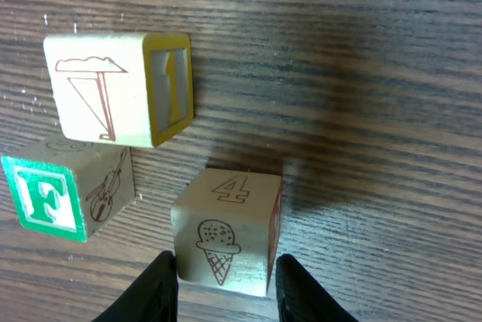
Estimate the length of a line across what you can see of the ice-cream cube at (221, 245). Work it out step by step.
Actual span ~ 4.0 cm
Edge pixels: (217, 288), (230, 170)
Apparent span = sqrt((230 - 217)**2 + (288 - 170)**2) = 119 px
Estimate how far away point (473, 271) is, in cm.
10.0
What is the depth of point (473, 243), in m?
0.10
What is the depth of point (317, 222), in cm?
10.9
